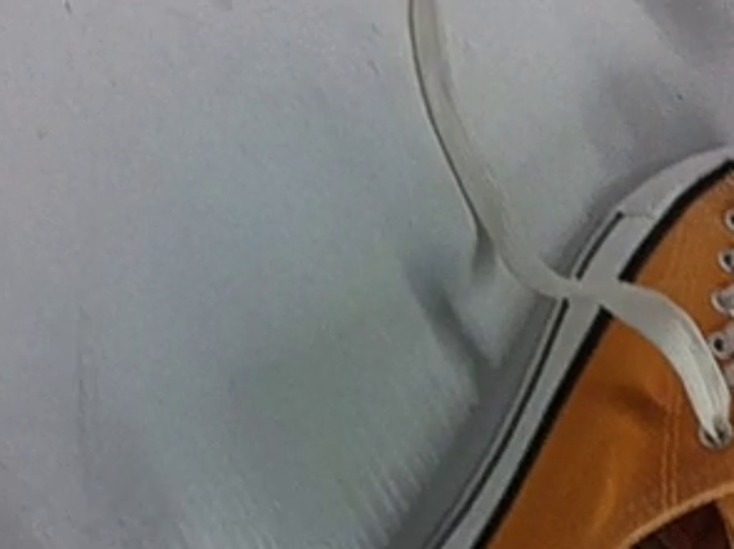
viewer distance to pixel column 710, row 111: 32.1 cm
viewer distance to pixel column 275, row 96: 24.2 cm
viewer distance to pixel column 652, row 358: 21.5 cm
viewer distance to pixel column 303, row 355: 22.2 cm
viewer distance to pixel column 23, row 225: 20.2 cm
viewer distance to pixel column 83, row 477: 19.1 cm
